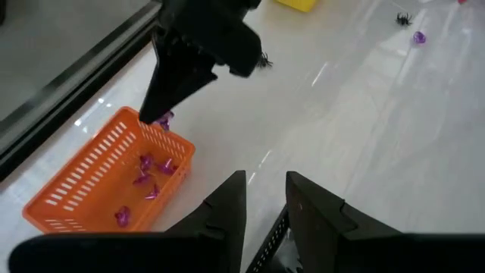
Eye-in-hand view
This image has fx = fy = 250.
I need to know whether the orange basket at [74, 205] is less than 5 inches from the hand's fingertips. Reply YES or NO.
NO
